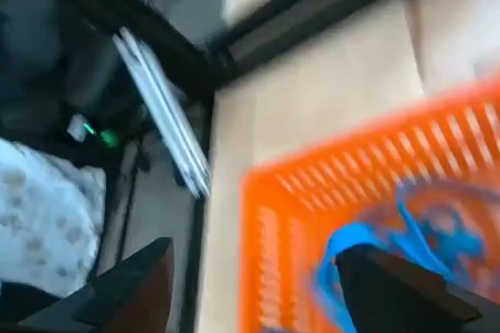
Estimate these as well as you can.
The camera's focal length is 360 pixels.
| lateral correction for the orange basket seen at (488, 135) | Right. |
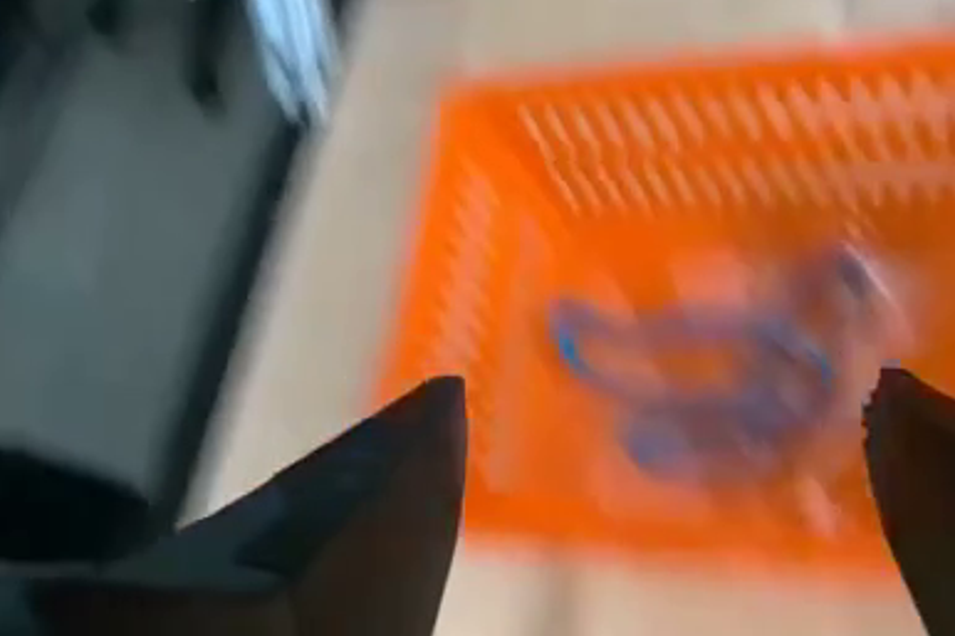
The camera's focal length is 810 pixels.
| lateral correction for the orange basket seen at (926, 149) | Right. |
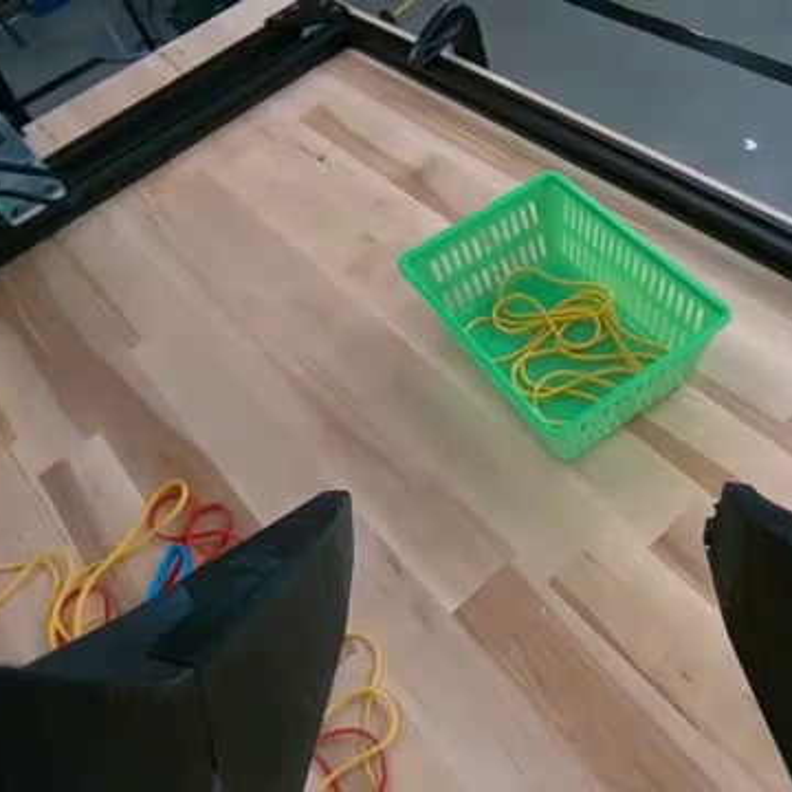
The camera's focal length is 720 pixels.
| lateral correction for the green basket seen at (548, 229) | Right. |
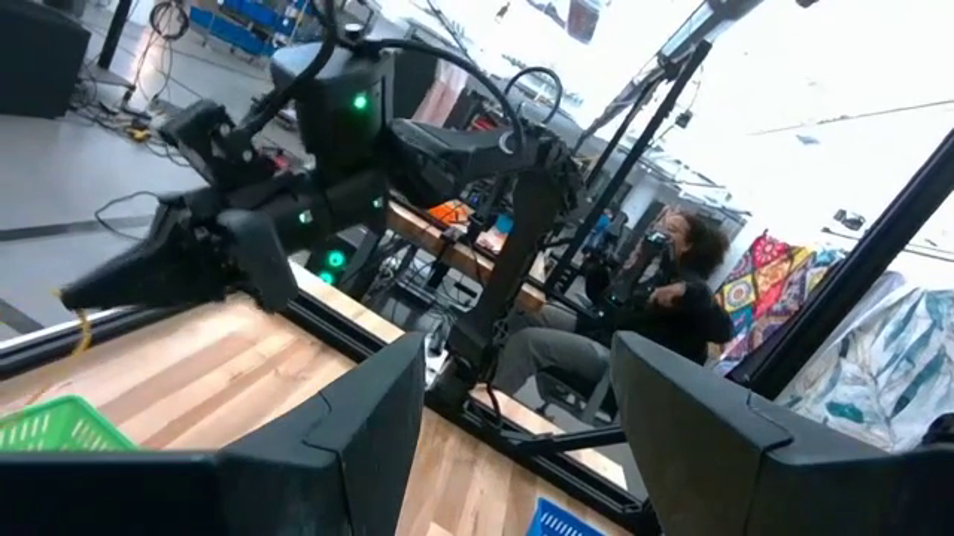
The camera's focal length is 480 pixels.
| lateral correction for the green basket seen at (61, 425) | Left. |
